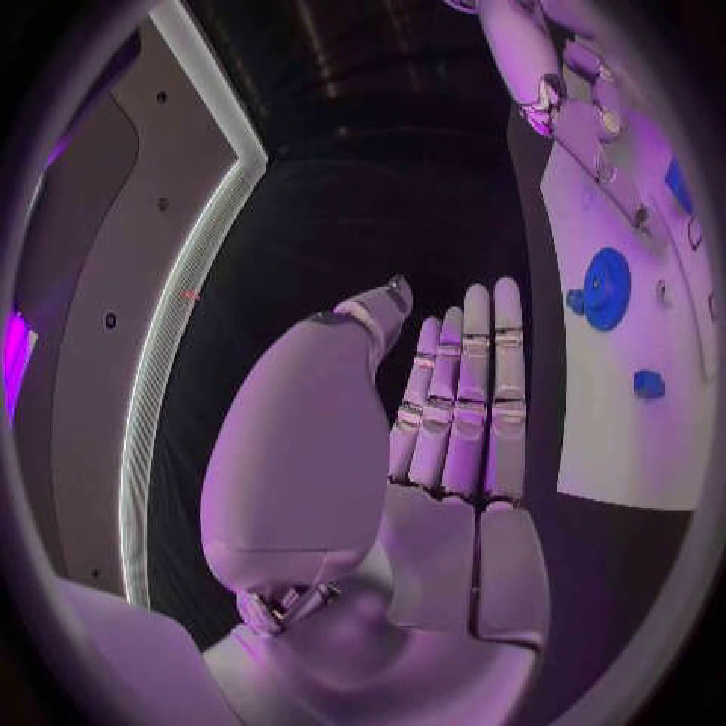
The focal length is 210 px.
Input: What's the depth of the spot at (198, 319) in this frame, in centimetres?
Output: About 81.2 cm.
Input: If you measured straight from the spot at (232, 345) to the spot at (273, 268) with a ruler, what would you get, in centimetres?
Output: Estimated: 31.2 cm.
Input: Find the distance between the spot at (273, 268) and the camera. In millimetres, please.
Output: About 790 mm.
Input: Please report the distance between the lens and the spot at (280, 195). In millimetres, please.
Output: It's 980 mm away.
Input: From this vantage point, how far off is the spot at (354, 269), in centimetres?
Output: It's about 68.5 cm away.
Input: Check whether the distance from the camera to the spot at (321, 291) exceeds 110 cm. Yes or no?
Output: No
